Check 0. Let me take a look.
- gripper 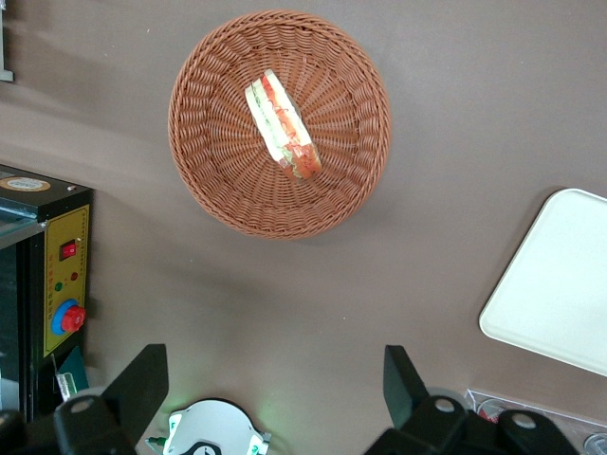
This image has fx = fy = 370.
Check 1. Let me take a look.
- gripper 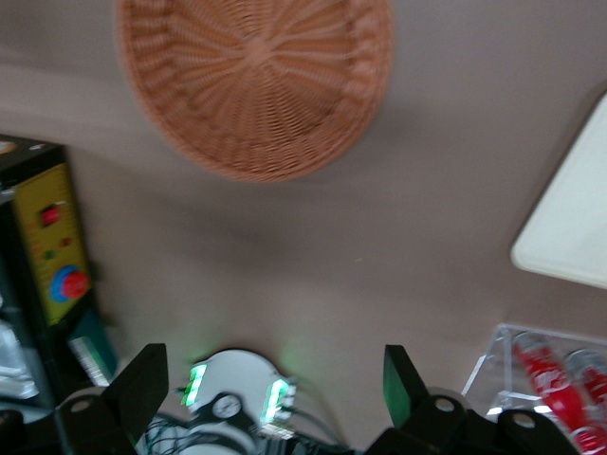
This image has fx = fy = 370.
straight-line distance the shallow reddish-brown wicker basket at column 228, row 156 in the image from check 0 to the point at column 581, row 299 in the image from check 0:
59.4 centimeters
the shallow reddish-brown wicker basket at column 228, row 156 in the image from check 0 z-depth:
53.6 centimeters
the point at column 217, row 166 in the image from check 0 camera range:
54.4 centimeters
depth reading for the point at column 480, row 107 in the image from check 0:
50.0 centimeters
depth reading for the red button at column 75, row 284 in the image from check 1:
56.4 centimeters
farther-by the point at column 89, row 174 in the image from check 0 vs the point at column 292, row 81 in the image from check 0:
7.6 centimeters
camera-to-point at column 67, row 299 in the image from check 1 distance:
56.8 centimeters
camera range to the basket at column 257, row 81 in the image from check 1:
44.1 centimeters
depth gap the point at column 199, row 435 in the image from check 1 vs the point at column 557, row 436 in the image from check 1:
47.0 centimeters
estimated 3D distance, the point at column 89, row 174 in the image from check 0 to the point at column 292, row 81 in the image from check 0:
35.0 centimeters
